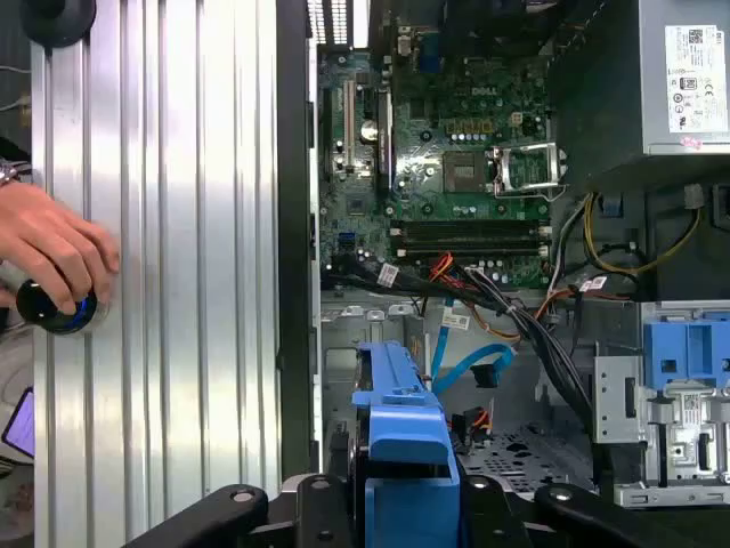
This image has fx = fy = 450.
Operator: closer to camera: pixel 164,147 or pixel 603,473?
Robot: pixel 603,473
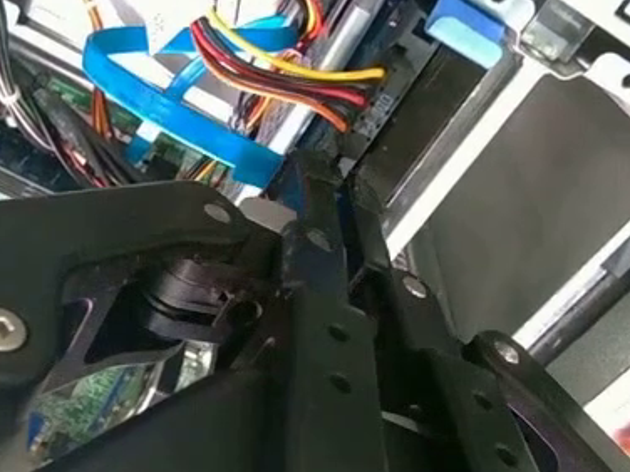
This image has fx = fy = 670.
Operator: closer to camera: pixel 334,238 or pixel 304,377?
Robot: pixel 304,377
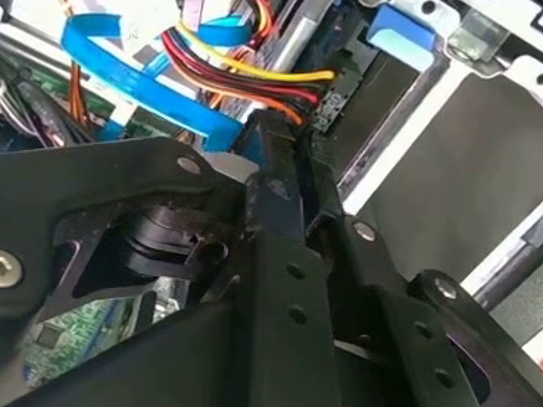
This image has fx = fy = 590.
Operator: closer to camera: pixel 50,338 or pixel 474,191?
Robot: pixel 474,191
